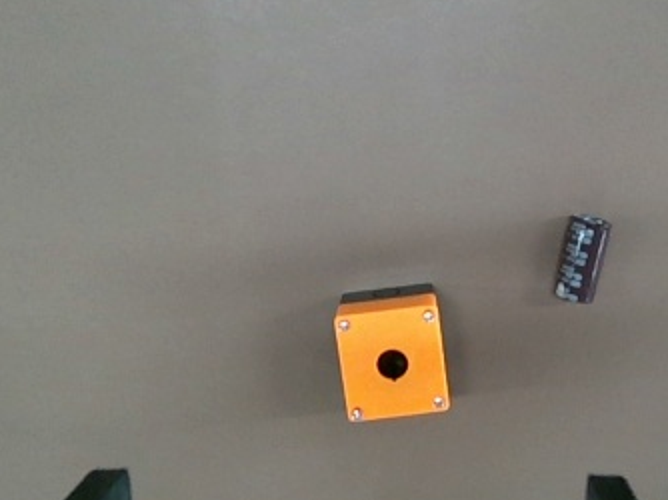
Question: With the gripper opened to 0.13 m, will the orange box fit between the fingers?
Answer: Yes.

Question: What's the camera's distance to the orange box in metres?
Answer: 0.533 m.

